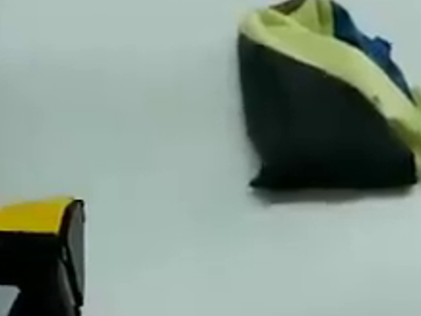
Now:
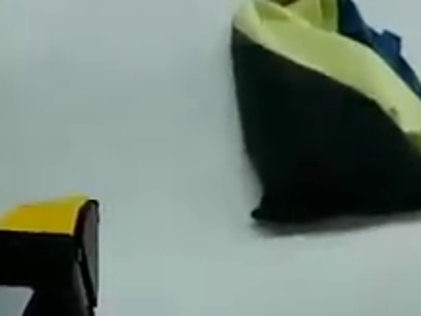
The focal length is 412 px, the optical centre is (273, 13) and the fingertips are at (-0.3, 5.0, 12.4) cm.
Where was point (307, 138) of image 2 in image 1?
[301, 121]
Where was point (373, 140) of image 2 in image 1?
[359, 126]
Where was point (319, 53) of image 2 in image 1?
[315, 53]
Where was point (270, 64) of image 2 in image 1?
[272, 62]
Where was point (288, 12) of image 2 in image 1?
[288, 19]
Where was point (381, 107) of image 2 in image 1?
[366, 96]
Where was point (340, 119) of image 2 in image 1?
[331, 109]
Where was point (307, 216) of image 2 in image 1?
[299, 190]
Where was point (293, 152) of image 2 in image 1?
[289, 135]
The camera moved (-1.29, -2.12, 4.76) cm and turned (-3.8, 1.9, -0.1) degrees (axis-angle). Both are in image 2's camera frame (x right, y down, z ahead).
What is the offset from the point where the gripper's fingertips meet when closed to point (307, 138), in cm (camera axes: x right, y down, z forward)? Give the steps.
Match in image 1: (301, 121)
Lens distortion: small
With the camera's turn undone = (301, 121) rotated by (3.8, -1.9, 0.1) degrees = (287, 92)
Parallax in y = 92 − 138 = -46 px
Pixels from centre = 92 − 13 = 79 px
Depth = (focal length × move down − pixels from centre × move ahead) ÷ parallax = (412 × (-2.12) − 79 × 4.76) ÷ (-46) = (-873.44 − 376.04) ÷ (-46) = -1249.48 ÷ (-46) = 27.2 cm
Right of the camera ≈ 2.4 cm
Down from the camera ≈ 8.6 cm
From the fingertips = (right, down, depth) − fingertips = (2.4, 8.6, 27.2) − (-0.3, 5.0, 12.4) = (2.7, 3.6, 14.8) cm
Between the fingers? no
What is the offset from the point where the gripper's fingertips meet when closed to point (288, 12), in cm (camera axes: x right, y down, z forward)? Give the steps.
Match in image 1: (288, 19)
Lens distortion: small
With the camera's turn undone = (288, 19) rotated by (3.8, -1.9, 0.1) degrees = (274, -8)
Parallax in y = -8 − 12 = -20 px
Pixels from centre = -8 − 13 = -21 px
Depth = (focal length × move down − pixels from centre × move ahead) ÷ parallax = (412 × (-2.12) − (-21) × 4.76) ÷ (-20) = (-873.44 − (-99.96)) ÷ (-20) = -773.48 ÷ (-20) = 38.7 cm
Right of the camera = (x − centre x) × depth ÷ focal length = (288 − 273) × 38.7 ÷ 412 = 1.4 cm
Down from the camera = (y − centre y) × depth ÷ focal length = (12 − 13) × 38.7 ÷ 412 = -0.1 cm
From the fingertips = (right, down, depth) − fingertips = (1.4, -0.1, 38.7) − (-0.3, 5.0, 12.4) = (1.7, -5.1, 26.3) cm
Between the fingers? no
